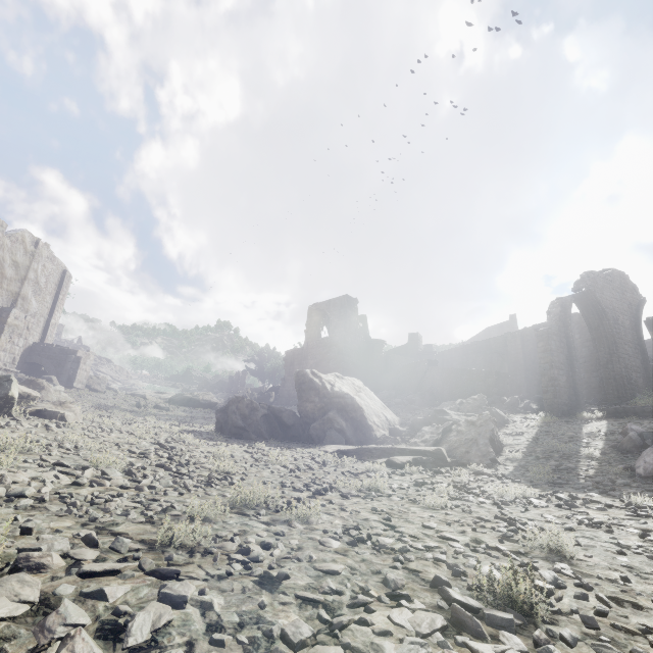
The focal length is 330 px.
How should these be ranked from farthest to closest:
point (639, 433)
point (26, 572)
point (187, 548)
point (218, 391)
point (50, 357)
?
point (218, 391) > point (50, 357) > point (639, 433) > point (187, 548) > point (26, 572)

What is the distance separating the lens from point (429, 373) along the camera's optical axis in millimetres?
23828

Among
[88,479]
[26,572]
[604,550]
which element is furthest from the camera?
[88,479]

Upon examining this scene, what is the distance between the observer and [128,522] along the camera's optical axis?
2277mm

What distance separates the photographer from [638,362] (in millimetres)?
16688

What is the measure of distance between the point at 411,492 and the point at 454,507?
1.24 m

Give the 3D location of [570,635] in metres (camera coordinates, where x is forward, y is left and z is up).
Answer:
(1.41, -1.05, -1.33)

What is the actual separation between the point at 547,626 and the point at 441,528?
5.38 ft

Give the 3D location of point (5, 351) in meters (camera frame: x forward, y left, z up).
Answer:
(17.31, 17.01, -1.33)

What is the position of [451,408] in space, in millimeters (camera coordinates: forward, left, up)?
(16109, -6167, -4053)

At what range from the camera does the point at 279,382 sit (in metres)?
72.6

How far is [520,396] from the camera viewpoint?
16703mm

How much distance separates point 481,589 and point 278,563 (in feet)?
3.77

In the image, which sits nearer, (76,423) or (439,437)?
(76,423)

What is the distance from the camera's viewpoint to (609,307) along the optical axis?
55.9ft

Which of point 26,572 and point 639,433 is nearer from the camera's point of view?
point 26,572

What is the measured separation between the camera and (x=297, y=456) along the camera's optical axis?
9.50m

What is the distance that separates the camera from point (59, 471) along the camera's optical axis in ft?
11.4

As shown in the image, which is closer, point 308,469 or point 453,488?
point 453,488

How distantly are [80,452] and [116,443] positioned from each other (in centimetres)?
172

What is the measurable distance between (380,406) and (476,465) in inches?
361

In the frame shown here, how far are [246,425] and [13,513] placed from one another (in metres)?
11.8

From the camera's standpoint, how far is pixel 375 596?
1.65 metres
